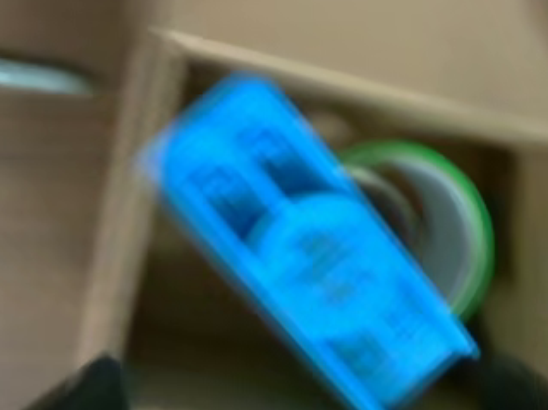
Q1. The blue case at (265, 199) stays where it is. Does the green tape roll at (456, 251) need to be moved left or right to reach it?
A1. left

Q2. Is the blue case at (265, 199) narrow enough for gripper fingers that max out at 0.1 m?
A2. Yes.

